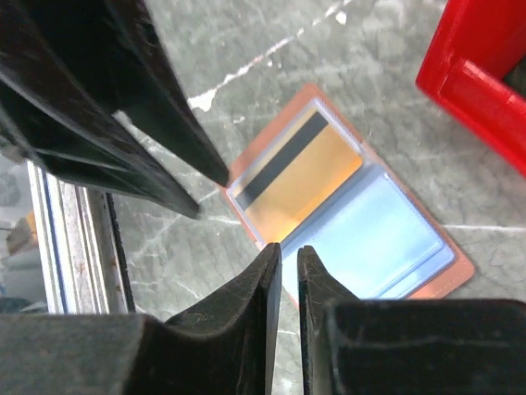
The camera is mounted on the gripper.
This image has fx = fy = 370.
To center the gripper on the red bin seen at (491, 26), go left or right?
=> I'm going with right.
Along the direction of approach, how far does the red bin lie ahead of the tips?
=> Looks like 8.7 centimetres.
